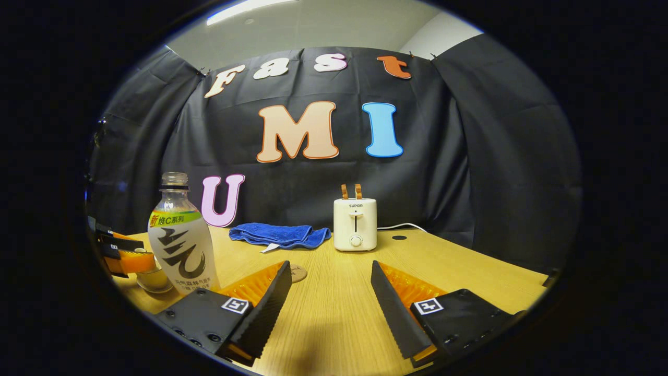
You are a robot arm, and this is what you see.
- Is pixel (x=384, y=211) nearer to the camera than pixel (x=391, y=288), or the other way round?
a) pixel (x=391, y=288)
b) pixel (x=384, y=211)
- a) pixel (x=391, y=288)
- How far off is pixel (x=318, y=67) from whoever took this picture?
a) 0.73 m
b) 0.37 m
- a) 0.73 m
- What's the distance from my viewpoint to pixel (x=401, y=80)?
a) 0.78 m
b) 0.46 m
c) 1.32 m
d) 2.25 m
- a) 0.78 m
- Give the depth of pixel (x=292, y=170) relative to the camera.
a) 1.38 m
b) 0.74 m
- b) 0.74 m
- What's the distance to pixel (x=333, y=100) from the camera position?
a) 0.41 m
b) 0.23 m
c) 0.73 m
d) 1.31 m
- c) 0.73 m
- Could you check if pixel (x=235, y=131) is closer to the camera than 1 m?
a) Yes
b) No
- a) Yes
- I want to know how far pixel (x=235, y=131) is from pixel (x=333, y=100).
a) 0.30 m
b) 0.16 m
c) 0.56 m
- c) 0.56 m
